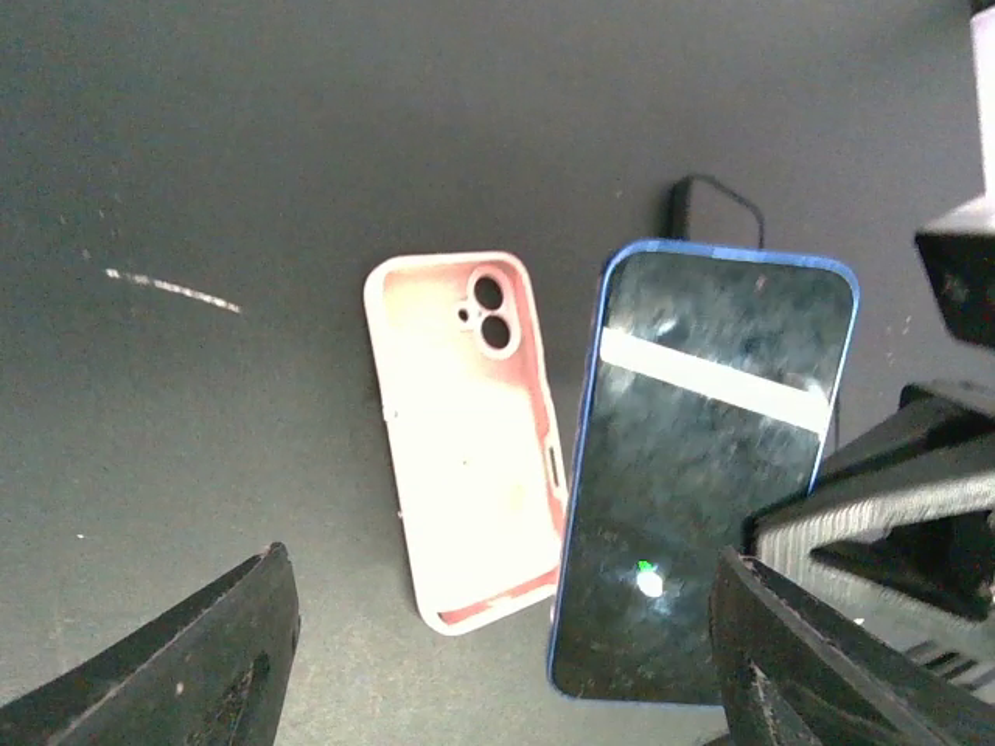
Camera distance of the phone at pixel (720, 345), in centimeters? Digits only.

16.6

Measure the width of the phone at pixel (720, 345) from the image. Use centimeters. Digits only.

6.9

